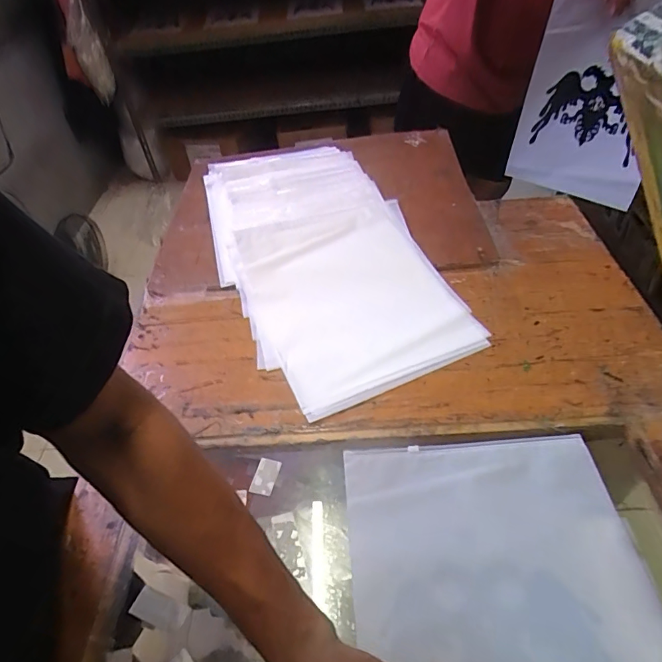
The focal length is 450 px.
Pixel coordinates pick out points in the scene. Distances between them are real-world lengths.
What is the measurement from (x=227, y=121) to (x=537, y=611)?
2089 millimetres

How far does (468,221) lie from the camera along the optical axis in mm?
787

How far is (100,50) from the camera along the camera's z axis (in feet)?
5.605

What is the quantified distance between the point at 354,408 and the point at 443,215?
0.425 m

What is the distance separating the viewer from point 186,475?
0.347 metres

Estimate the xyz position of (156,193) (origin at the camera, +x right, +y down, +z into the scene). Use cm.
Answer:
(-81.4, -64.1, 211.7)

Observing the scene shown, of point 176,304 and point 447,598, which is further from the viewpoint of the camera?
point 176,304

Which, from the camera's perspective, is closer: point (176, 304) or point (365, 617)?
point (365, 617)

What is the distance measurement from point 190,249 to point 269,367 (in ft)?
0.994

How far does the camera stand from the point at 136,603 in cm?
43.5

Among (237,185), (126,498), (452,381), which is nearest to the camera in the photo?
(126,498)

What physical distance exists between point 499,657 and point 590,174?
0.894 metres

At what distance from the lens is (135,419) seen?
341 mm

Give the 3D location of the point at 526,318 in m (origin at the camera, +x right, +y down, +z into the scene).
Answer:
(0.275, -0.017, 0.639)

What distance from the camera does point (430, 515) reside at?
1.550 feet

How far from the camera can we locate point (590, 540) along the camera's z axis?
43.8 cm

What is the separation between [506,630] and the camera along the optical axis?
39.8 centimetres

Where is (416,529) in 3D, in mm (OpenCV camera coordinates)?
(88, 204, 466)

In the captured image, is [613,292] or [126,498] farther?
[613,292]

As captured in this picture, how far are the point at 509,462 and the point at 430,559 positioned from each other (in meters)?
0.136

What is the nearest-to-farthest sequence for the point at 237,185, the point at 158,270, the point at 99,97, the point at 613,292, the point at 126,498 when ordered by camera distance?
the point at 126,498 → the point at 613,292 → the point at 158,270 → the point at 237,185 → the point at 99,97

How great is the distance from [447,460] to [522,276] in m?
0.336

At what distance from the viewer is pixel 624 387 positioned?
1.816ft
